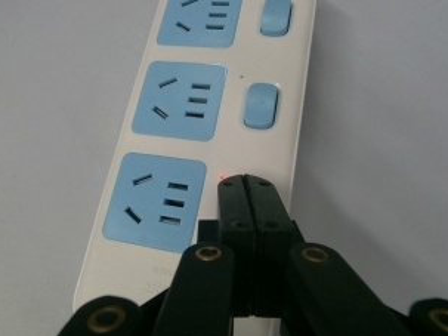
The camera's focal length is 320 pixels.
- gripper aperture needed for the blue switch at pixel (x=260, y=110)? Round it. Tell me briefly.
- Roughly 1 centimeter.
